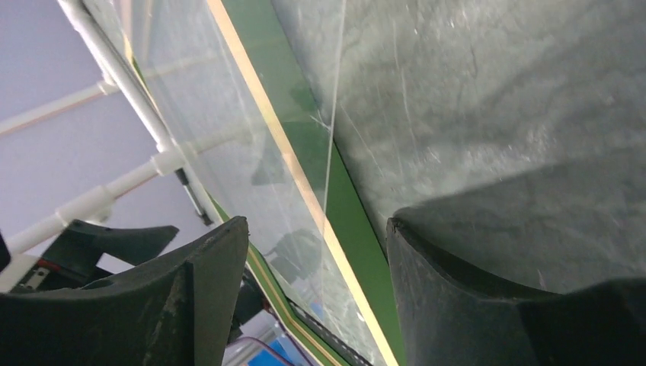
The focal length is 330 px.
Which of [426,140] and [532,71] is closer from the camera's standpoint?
[532,71]

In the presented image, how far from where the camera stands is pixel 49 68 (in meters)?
0.715

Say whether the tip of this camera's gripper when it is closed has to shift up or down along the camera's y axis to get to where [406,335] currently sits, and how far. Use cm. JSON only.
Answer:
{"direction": "down", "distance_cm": 3.2}

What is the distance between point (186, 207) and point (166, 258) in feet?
2.680

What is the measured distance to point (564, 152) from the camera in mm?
76

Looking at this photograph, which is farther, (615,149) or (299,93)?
(299,93)

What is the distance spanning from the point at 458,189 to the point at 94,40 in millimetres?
694

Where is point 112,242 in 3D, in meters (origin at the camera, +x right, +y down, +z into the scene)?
(-0.257, 0.073, 0.389)

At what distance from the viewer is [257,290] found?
0.614 metres

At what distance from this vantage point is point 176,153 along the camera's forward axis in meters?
0.513

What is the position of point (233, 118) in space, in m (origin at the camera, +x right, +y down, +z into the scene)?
(-0.073, -0.048, 0.254)

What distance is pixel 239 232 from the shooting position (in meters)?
0.130

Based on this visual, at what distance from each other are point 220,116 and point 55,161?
0.678m

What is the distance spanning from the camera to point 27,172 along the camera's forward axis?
2.295 feet

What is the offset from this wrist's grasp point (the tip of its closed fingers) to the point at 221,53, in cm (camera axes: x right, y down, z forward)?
(-6.2, -10.0, 5.9)

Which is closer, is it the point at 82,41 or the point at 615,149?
the point at 615,149

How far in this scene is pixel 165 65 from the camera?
1.128 feet

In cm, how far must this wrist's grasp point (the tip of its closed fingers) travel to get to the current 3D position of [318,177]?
2.1

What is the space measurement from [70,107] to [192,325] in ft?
2.846

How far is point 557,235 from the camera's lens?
8.9cm

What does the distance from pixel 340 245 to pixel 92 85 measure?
2.766 feet

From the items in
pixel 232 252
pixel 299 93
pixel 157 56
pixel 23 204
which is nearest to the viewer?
pixel 232 252

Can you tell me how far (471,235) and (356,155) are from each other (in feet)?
0.188

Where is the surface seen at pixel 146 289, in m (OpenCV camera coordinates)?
(-0.038, 0.023, 0.069)

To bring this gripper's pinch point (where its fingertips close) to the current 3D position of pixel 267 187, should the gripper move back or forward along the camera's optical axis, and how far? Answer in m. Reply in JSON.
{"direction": "forward", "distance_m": 0.128}

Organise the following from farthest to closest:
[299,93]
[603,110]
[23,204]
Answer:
[23,204] → [299,93] → [603,110]

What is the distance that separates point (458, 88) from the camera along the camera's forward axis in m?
0.090
